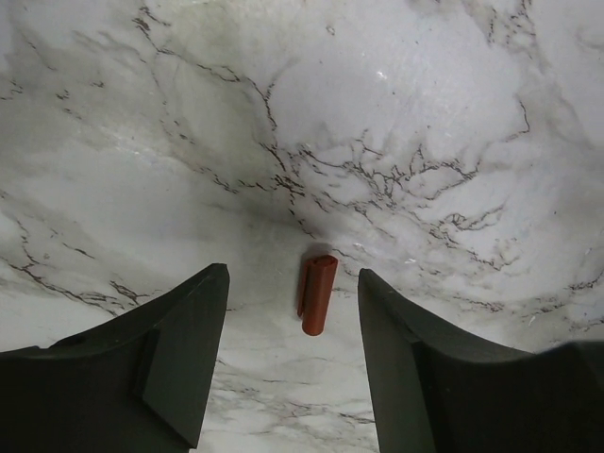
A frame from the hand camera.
Q1. How far is the point at column 261, row 256 from me, looking through this camera (centimeters)?
A1. 17.1

Q2. Which of these two is further from the camera: the point at column 419, row 96, the point at column 297, row 399?
A2. point at column 297, row 399

Q3. I'd like the distance from the camera to the point at column 123, row 232. Give it in centimeters.
A3. 15.9

Q4. How much is the distance from the point at column 123, row 232 to the point at column 408, row 214 (centimeters)?
A4. 12.6

Q5. How far away from the viewer does the point at column 94, row 302 sit (centimeters)?
A5. 17.3

